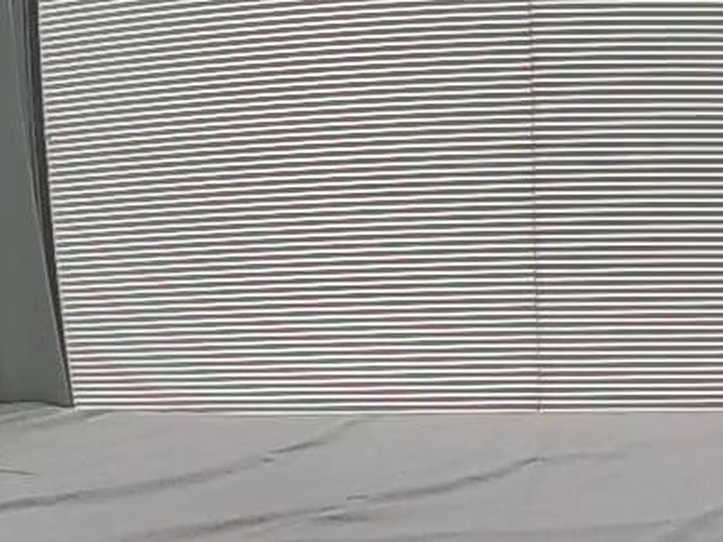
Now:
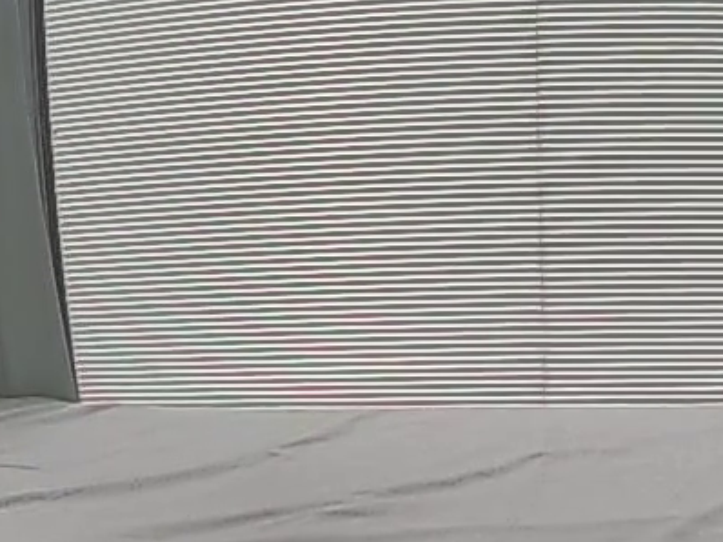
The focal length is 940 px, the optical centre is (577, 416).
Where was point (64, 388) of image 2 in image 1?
[58, 393]
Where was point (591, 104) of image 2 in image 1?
[584, 109]
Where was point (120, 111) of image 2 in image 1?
[112, 116]
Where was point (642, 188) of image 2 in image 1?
[635, 193]
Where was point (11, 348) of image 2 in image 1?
[5, 353]
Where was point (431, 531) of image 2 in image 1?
[425, 536]
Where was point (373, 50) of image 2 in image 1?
[367, 55]
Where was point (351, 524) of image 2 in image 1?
[345, 529]
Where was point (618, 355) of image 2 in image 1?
[612, 360]
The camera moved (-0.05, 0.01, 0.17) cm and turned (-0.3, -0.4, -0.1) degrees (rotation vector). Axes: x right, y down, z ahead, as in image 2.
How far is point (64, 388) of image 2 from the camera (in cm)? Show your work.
Same point in image 1: (58, 393)
Lens distortion: too large to triangulate
Depth ≈ 154.2 cm
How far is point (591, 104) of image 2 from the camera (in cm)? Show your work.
Same point in image 1: (584, 109)
Lens distortion: small
Corrected for the turn = (584, 109) rotated by (0.3, 0.4, 0.1) degrees = (591, 104)
Parallax in x = 591 − 591 = 0 px, too small to triangulate
Depth ≈ 152.6 cm
